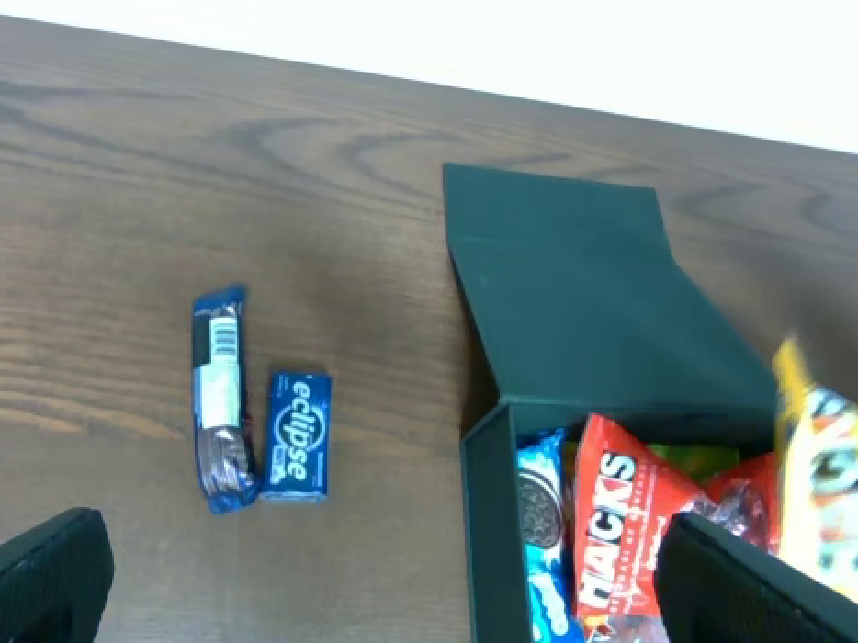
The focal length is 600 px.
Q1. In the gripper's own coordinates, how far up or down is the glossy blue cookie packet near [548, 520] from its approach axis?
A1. The gripper should go 17.7 cm down.

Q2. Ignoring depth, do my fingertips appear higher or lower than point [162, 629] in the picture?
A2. In the picture, the fingertips appear higher than point [162, 629].

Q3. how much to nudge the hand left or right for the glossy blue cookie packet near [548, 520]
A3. About 9.8 cm to the right.

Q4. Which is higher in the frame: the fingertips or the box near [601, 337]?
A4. In the frame, the box near [601, 337] appears higher than the fingertips.

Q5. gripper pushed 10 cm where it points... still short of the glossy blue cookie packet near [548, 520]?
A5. yes

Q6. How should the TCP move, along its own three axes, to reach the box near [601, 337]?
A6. Shift 14.9 cm to the right, 10.6 cm down and 28.6 cm forward.

